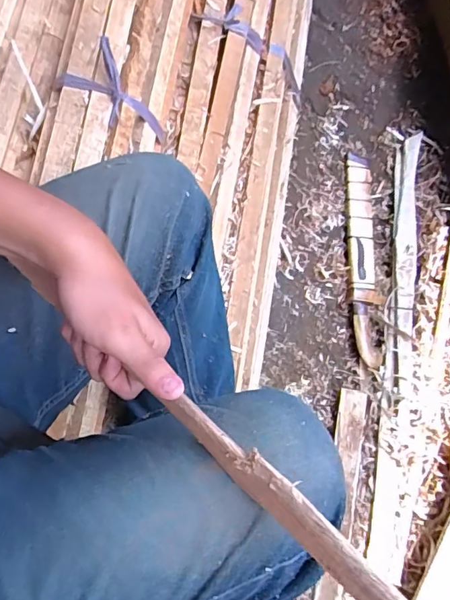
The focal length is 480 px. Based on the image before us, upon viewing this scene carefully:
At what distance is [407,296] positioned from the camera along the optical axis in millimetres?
1021

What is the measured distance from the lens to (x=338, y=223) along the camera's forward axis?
1077 mm

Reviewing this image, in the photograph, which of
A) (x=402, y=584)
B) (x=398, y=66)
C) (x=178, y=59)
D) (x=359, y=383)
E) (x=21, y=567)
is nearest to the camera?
(x=21, y=567)

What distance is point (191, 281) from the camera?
484 mm

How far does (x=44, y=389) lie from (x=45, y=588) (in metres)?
0.18

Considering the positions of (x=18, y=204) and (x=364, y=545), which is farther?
(x=364, y=545)

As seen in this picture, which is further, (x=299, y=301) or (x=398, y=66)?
(x=398, y=66)

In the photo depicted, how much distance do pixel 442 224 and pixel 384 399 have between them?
16.52 inches

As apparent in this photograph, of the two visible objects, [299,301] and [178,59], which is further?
[299,301]

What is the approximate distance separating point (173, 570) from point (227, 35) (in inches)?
30.16

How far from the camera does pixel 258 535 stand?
0.939ft

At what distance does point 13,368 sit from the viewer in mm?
402

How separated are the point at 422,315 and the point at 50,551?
2.958 ft

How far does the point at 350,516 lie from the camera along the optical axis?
90.9 centimetres

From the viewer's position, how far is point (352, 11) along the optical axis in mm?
1186

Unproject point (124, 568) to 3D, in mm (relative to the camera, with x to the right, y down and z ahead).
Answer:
(-60, 159, 274)

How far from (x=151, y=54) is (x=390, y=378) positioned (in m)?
0.72

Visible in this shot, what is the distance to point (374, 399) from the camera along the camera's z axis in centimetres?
98.2

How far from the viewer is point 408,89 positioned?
3.919 feet

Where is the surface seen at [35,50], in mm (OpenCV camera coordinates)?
(-261, -341, 674)

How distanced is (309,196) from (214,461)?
855mm

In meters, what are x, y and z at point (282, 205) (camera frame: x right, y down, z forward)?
(0.107, -0.177, 0.931)

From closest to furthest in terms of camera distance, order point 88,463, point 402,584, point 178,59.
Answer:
point 88,463 < point 178,59 < point 402,584
